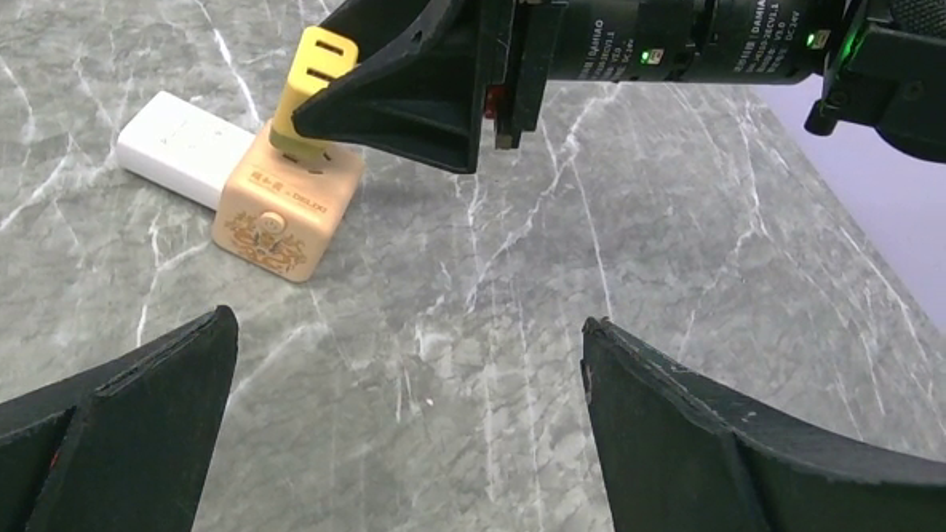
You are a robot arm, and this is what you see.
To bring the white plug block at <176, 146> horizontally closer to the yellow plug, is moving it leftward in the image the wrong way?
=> yes
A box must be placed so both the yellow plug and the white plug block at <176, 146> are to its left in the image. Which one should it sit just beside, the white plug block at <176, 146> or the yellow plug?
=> the yellow plug
